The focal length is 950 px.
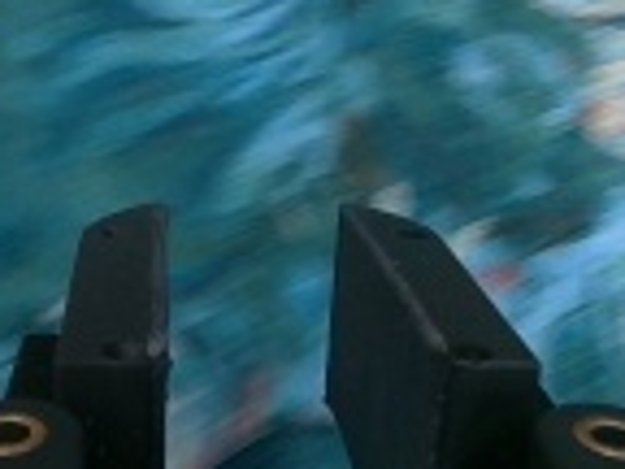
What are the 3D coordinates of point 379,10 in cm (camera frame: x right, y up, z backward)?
(1.3, 4.5, -19.4)

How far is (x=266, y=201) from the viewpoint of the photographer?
17.8cm

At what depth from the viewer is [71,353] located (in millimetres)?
76

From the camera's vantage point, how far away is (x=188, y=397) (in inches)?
6.45

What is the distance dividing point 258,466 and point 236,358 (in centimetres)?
1.9

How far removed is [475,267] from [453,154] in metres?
0.023

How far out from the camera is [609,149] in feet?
0.606

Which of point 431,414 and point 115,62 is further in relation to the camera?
point 115,62

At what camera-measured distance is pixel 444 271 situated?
9.6cm

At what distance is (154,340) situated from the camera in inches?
3.10

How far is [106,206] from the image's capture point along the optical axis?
0.175 metres

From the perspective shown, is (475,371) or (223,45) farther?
(223,45)

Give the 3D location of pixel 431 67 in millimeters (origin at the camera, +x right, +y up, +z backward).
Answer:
(22, 33, -190)

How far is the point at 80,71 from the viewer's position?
18.4 cm

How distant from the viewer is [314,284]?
0.173 meters

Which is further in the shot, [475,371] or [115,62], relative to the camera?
[115,62]

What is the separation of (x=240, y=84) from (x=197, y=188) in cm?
2.4

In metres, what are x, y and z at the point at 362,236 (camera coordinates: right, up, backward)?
(0.005, 0.000, -0.106)

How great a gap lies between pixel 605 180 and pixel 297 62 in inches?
2.42

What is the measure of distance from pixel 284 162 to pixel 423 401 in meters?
0.103

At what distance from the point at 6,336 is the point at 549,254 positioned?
0.099 metres
